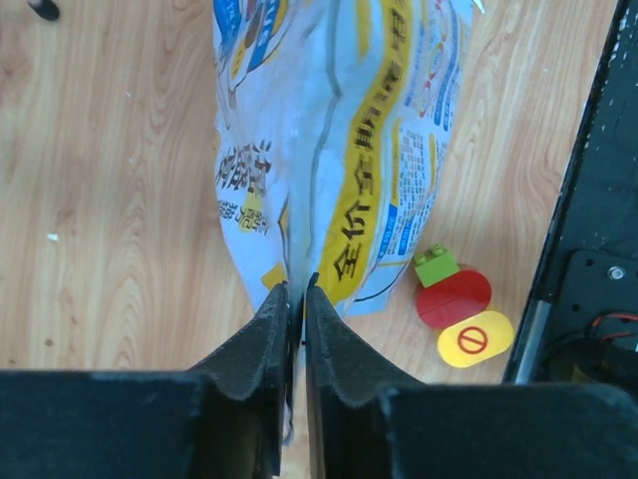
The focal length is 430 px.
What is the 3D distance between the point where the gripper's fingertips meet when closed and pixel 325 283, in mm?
11

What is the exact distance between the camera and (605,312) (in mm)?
370

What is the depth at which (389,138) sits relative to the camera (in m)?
0.190

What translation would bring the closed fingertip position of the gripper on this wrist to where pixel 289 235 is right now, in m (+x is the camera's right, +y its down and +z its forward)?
(-0.003, -0.021, 0.002)

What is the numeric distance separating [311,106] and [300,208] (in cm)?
3.7

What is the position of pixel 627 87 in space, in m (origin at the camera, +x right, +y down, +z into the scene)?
(0.248, -0.122, 0.354)

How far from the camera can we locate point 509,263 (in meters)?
0.384

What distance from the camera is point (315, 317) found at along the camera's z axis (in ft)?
0.370

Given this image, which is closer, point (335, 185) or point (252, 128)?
point (335, 185)

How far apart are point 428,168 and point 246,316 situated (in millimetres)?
255

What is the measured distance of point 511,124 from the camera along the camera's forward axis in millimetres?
371

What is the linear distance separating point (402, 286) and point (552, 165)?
16.3 centimetres

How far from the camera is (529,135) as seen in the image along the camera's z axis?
0.370 m

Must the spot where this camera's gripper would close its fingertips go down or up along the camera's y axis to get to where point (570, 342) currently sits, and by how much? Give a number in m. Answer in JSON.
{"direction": "down", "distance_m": 0.066}

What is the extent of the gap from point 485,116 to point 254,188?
264 mm

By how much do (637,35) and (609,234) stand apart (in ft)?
0.519

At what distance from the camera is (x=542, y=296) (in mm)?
382

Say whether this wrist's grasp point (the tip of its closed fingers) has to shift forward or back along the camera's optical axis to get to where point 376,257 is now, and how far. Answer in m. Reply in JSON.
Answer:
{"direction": "forward", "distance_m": 0.042}

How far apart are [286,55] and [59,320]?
16.91 inches

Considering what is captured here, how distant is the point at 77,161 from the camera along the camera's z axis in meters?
0.434

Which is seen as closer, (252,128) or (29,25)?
(252,128)

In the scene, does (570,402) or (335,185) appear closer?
(570,402)

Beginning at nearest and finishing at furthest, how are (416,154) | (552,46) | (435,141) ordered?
1. (416,154)
2. (435,141)
3. (552,46)

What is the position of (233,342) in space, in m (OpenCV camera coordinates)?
(-0.019, 0.023, 0.094)

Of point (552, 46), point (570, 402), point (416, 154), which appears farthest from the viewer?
point (552, 46)

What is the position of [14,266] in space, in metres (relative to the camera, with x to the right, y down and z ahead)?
(-0.337, 0.030, 0.459)

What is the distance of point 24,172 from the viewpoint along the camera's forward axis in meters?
0.445
